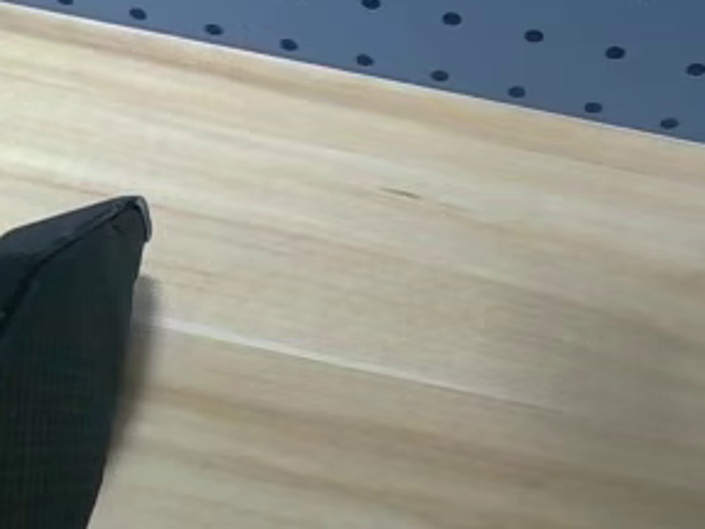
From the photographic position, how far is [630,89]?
274 millimetres

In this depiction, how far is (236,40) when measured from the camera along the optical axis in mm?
289

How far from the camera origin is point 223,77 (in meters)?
0.291

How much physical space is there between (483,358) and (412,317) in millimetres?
21

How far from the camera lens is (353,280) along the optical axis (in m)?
0.262

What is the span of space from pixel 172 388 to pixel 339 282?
0.168 ft

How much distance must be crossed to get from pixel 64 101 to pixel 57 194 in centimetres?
3.2

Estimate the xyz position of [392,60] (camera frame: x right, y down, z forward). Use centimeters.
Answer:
(1.2, -6.0, 28.1)

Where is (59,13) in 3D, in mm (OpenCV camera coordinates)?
(-90, -77, 295)

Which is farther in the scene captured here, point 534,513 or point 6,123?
point 6,123

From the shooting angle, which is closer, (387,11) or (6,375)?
(6,375)

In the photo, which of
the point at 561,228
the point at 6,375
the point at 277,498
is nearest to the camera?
the point at 6,375

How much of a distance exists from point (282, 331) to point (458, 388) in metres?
0.047

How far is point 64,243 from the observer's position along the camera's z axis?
0.278 feet

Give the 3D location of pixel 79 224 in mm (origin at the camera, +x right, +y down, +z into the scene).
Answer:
(-25, -4, 92)

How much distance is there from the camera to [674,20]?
248 mm

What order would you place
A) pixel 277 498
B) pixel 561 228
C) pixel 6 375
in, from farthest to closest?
pixel 561 228
pixel 277 498
pixel 6 375

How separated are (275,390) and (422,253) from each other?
2.26 inches

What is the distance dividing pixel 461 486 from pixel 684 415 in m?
0.062

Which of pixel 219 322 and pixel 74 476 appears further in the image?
pixel 219 322

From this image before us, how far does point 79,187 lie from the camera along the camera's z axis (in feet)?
0.887

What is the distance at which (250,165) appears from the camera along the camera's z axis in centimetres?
27.8

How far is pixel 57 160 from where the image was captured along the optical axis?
27.4 centimetres
